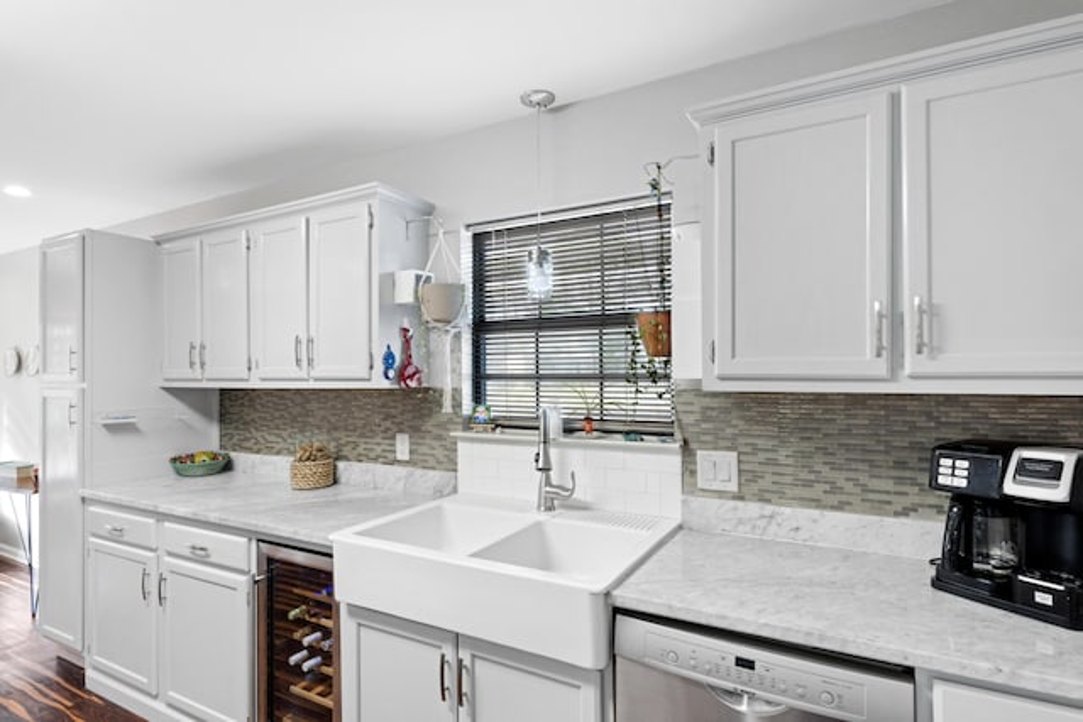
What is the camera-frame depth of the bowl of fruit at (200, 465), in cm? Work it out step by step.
Opposite edges: (171, 468), (231, 459)
Actual span parallel to the image plane ~ 32.0 cm
Span in the image = sqrt((231 - 171)**2 + (468 - 459)**2) = 61 px
Focal length ~ 600 px
Distance from the camera = focal length * actual span / span in the image = 600 * 32.0 / 61 = 314.8 cm
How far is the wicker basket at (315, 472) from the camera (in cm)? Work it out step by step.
Opposite edges: (289, 475), (336, 474)
Actual span parallel to the image plane ~ 21.5 cm
Span in the image = sqrt((336 - 289)**2 + (475 - 474)**2) = 47 px
Distance from the camera = focal length * actual span / span in the image = 600 * 21.5 / 47 = 274.5 cm
